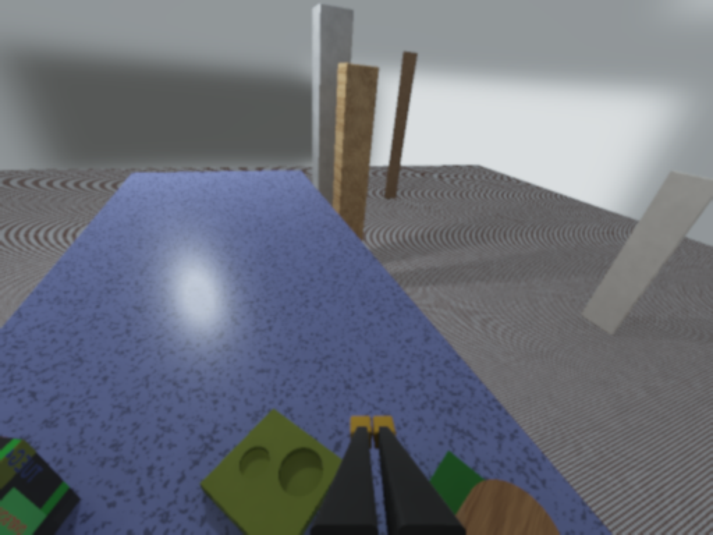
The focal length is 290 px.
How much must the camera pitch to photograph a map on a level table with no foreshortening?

58°

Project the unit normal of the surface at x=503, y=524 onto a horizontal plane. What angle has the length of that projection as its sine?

0°

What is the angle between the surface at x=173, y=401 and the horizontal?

0°

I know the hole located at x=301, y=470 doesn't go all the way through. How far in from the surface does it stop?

0.8 cm

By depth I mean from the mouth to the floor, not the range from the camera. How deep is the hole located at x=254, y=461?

0.5 cm

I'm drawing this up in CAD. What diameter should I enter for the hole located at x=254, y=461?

2.5 cm

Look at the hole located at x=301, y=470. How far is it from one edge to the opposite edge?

3.7 cm

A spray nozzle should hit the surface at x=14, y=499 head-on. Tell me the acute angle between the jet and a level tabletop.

0°

